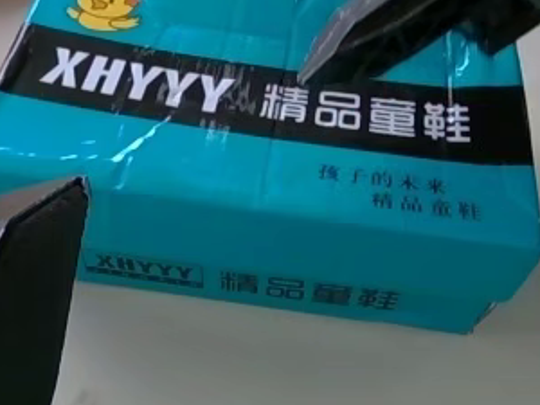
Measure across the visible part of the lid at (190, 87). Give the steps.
Physical size ≈ 22.2 cm
Opposite edges: (7, 64), (528, 131)
Apparent size = √((528 - 7)² + (131 - 64)²) = 525 px
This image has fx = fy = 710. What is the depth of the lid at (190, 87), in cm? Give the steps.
Distance = focal length × physical size / apparent size = 710 × 22.2 / 525 = 30.0 cm
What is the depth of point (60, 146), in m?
0.281
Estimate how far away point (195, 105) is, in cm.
29.5
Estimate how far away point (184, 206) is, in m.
0.275
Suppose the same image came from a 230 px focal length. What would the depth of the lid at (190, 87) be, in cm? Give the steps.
Distance = focal length × physical size / apparent size = 230 × 22.2 / 525 = 9.7 cm
